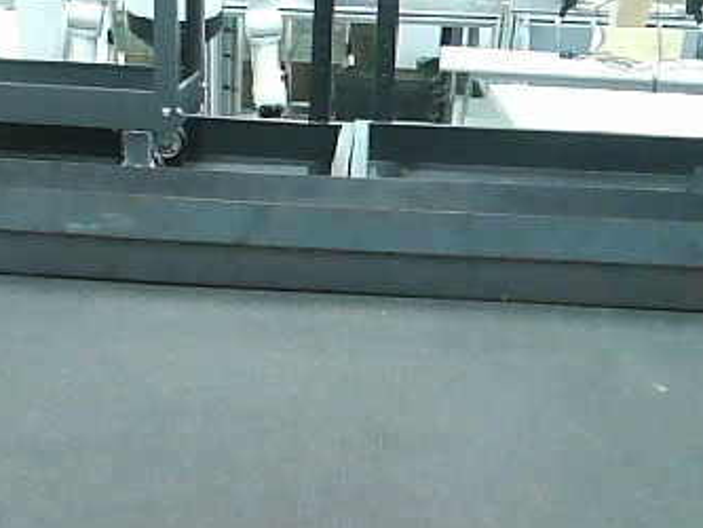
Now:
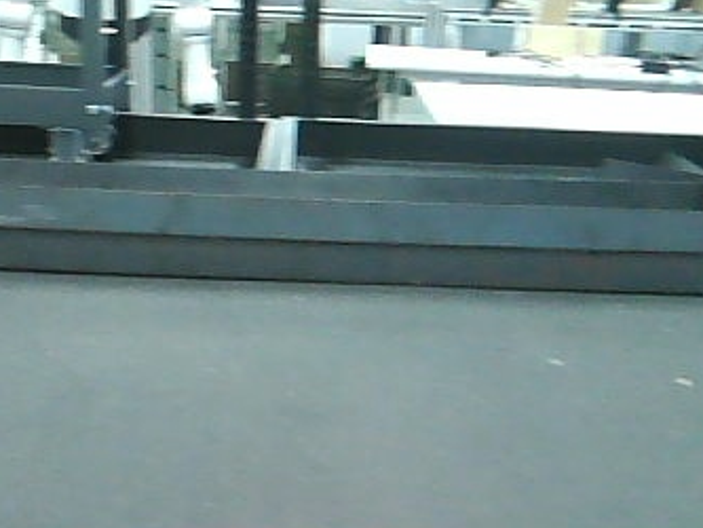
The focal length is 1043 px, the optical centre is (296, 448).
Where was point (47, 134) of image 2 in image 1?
[119, 136]
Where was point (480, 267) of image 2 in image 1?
[573, 283]
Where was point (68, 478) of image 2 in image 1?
[149, 505]
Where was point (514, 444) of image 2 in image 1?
[620, 479]
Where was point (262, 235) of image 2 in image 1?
[345, 247]
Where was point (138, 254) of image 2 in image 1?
[216, 264]
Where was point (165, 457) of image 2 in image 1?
[249, 484]
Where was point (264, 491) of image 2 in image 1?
[355, 525]
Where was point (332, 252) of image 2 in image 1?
[417, 265]
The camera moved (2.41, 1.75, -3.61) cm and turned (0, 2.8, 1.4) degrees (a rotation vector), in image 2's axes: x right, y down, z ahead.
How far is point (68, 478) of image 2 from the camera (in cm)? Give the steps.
In image 1: (149, 505)
Lens distortion: small
Without the rotation = (149, 505) rotated by (0, -2.8, -1.4) degrees = (98, 510)
Disparity in y = 510 - 478 = 32 px
Pixels from centre = 510 - 448 = 62 px
Depth = (focal length × move down - pixels from centre × move ahead) / disparity = (1043 × 1.75 - 62 × (-3.61)) / 32 = (1825.25 - (-223.82)) / 32 = 2049.07 / 32 = 64.0 cm
